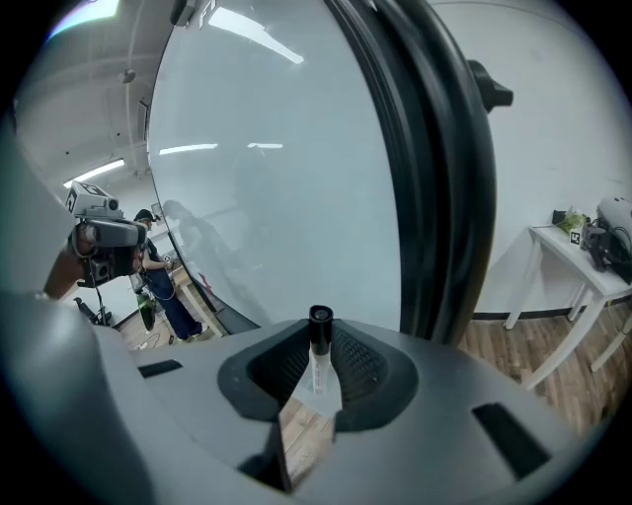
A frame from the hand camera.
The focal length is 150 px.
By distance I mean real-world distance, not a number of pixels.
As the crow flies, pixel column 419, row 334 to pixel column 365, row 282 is 5.6 cm.
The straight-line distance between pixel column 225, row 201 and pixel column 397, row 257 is 18.0 cm.
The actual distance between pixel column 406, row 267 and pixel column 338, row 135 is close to 8.1 cm.
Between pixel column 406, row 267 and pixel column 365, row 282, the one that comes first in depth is pixel column 406, row 267.
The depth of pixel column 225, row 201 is 15.2 cm.
